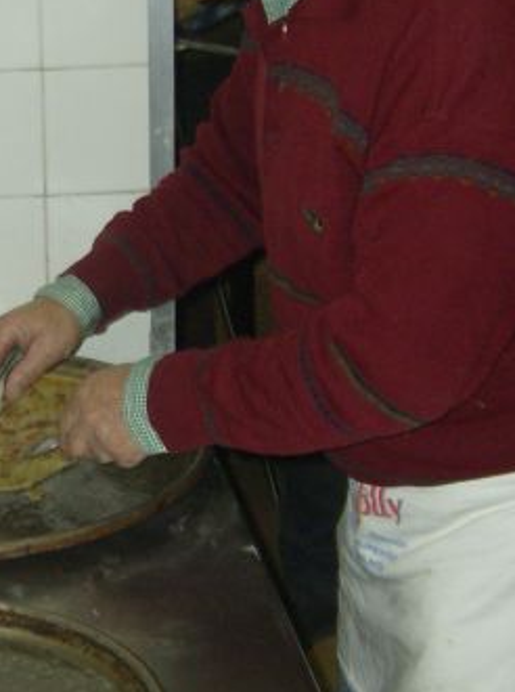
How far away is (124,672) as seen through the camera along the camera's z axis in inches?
49.1

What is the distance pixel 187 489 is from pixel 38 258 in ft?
2.02

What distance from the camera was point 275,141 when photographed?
137 cm

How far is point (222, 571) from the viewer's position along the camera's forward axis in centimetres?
145

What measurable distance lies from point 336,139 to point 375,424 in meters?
0.25

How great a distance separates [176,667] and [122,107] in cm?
96

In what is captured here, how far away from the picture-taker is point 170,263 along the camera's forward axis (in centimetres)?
174

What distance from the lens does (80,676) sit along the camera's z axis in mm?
1262

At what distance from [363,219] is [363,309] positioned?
0.24 ft

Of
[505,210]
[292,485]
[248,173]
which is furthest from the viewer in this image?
[292,485]

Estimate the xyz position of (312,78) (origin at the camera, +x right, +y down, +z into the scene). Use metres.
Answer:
(0.05, -0.23, 1.30)

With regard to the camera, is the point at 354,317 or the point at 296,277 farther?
the point at 296,277

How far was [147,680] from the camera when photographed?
1.21m

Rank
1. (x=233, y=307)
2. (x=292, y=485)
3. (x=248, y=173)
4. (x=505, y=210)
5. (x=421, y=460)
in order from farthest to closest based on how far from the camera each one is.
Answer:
(x=233, y=307) > (x=292, y=485) > (x=248, y=173) > (x=421, y=460) > (x=505, y=210)

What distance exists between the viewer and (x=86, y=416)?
1.39 meters

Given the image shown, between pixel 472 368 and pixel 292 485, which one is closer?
pixel 472 368

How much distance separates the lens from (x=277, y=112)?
135 centimetres

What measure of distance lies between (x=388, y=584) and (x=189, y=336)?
7.84 ft

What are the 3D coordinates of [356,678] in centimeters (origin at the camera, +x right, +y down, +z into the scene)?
(11, 36, 162)

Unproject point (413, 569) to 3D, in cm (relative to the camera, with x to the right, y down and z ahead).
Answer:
(15, 22, 146)

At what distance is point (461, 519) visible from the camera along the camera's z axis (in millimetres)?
1416

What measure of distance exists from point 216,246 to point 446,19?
608 millimetres

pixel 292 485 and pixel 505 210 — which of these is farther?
pixel 292 485
